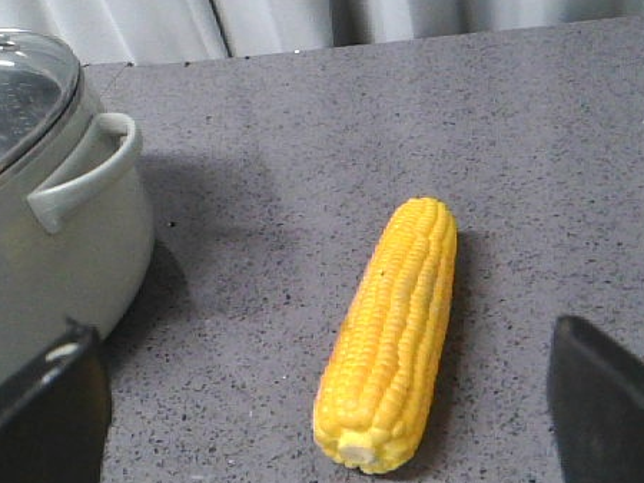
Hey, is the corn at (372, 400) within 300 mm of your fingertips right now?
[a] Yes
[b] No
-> a
